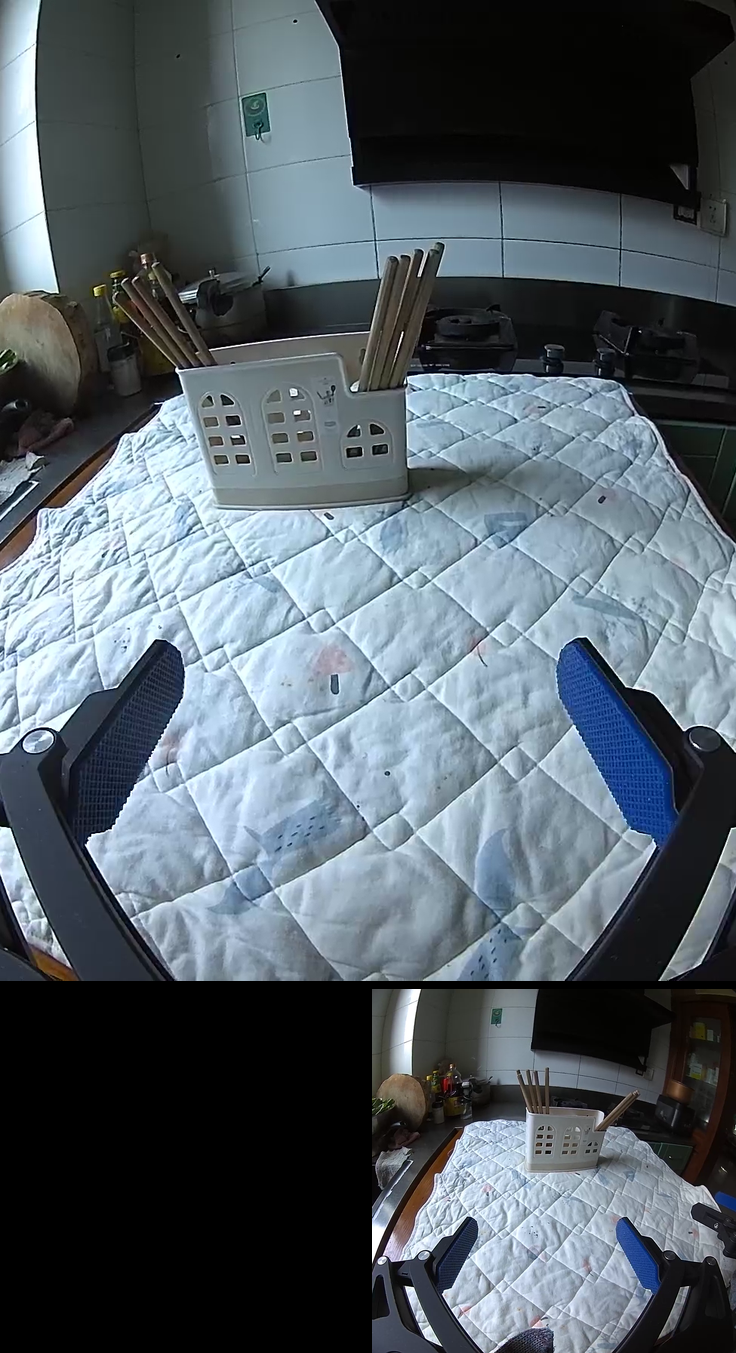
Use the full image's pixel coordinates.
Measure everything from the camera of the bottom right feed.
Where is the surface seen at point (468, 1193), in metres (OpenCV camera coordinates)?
(-0.177, 0.046, 0.325)

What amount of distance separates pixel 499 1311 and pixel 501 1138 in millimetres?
501

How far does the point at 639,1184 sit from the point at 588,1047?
3.322 ft

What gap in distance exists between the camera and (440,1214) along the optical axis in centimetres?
26.3

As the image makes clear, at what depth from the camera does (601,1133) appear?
402 mm

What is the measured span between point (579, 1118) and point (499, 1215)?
25.4 cm

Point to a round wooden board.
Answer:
(402, 1099)

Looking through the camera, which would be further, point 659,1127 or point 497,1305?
point 659,1127

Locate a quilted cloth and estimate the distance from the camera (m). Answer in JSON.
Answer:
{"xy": [551, 1213], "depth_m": 0.308}

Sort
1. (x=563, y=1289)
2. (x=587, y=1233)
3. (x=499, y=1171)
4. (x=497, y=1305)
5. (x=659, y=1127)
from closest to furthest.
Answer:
(x=497, y=1305)
(x=563, y=1289)
(x=587, y=1233)
(x=499, y=1171)
(x=659, y=1127)

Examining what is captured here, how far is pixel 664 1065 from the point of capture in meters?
1.093

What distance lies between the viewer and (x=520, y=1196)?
0.335m

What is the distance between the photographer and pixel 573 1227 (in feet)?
0.947

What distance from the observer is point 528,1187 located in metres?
0.362

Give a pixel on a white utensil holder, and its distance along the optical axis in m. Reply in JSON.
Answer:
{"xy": [563, 1140], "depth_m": 0.378}

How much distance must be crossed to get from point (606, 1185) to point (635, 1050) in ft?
3.917

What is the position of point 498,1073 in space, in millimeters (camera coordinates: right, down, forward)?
(-375, -675, 1009)

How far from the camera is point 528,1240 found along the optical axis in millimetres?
254

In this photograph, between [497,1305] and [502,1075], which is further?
[502,1075]

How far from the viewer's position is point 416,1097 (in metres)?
0.493
